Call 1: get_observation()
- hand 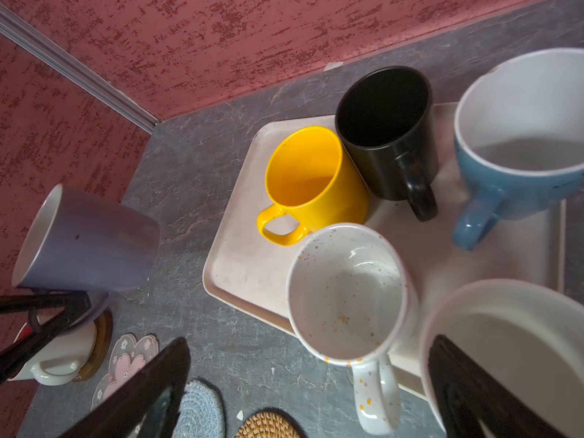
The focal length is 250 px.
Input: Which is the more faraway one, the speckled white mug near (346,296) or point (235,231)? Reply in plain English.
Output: Of the two, the speckled white mug near (346,296) and point (235,231), the farther is point (235,231).
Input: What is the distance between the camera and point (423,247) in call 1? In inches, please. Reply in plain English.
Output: Point (423,247) in call 1 is at a depth of 9 in.
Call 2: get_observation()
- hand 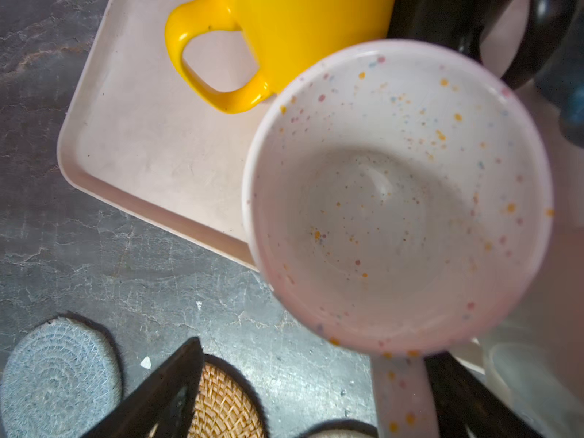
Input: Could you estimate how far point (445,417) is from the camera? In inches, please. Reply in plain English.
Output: From where the picture was taken, point (445,417) is about 3 in away.
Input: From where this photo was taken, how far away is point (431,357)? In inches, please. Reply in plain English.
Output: In camera coordinates, point (431,357) has a depth of 3 in.
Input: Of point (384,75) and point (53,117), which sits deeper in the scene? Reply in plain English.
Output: Ranking point (384,75) and point (53,117) by depth, the farther comes out as point (53,117).
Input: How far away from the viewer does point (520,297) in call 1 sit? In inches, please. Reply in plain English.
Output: The distance from the camera to point (520,297) in call 1 is 5 in.
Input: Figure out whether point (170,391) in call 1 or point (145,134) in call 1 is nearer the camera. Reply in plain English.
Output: Of the two, point (145,134) in call 1 and point (170,391) in call 1, the one nearest the camera is point (170,391) in call 1.
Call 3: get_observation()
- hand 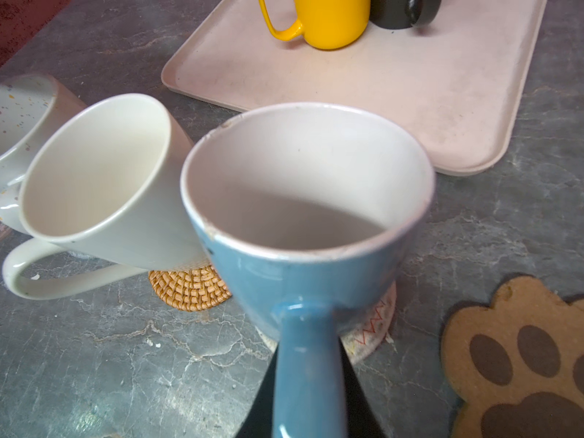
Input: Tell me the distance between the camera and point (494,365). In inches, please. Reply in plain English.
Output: The scene depth at point (494,365) is 5 in.
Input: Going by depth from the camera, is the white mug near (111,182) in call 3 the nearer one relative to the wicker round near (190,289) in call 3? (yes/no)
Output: yes
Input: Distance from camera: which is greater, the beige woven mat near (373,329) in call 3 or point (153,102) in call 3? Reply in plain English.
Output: Between the beige woven mat near (373,329) in call 3 and point (153,102) in call 3, the more distant from the lens is the beige woven mat near (373,329) in call 3.
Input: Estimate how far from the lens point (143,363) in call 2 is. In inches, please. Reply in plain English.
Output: Point (143,363) in call 2 sits 8 in from the camera.
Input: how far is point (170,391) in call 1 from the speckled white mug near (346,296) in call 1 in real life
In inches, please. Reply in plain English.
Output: The actual distance between the speckled white mug near (346,296) in call 1 and point (170,391) in call 1 is close to 8 in.
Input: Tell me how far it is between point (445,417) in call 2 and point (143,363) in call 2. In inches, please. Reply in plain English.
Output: The real-world distance between point (445,417) in call 2 and point (143,363) in call 2 is approximately 8 in.
